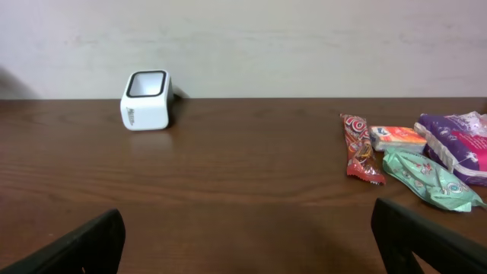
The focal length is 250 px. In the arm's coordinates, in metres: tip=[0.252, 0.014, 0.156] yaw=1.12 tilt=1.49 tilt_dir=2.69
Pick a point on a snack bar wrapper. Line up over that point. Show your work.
Snack bar wrapper: pixel (435, 185)
Where the gripper would land: below the image
Error right in the image ≈ 0.234 m
Error up in the image ≈ 0.167 m
Image right, in the arm's axes = (cos(yaw), sin(yaw)) = (cos(1.12), sin(1.12)) = (0.436, 0.900)
Image up, in the arm's axes = (-sin(yaw), cos(yaw)) = (-0.900, 0.436)
Move = error right × image right + error up × image up = 0.234 × (0.436, 0.900) + 0.167 × (-0.900, 0.436) = (-0.048, 0.283) m
Goal = tip + move = (0.252, 0.014) + (-0.048, 0.283) = (0.204, 0.297) m
Distance to move = √((-0.048)² + 0.283²) = 0.287 m
Already lined up (within 0.02 m)? 0.287 ≥ 0.02, so no
